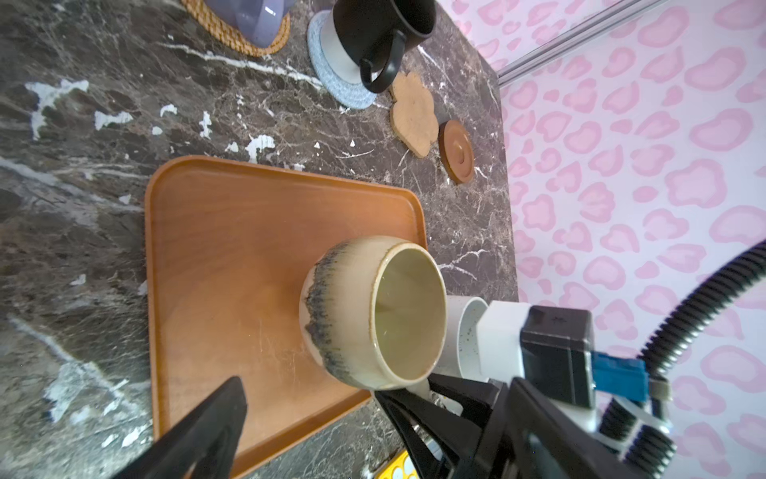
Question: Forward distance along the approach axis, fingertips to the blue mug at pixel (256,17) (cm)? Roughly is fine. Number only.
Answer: 17

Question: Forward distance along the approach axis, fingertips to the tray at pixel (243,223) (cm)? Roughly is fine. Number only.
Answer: 15

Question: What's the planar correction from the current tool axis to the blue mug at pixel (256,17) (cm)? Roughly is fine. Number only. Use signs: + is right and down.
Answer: (-8, -13)

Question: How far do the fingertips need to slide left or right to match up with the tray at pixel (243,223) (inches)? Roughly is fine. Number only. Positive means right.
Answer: -4

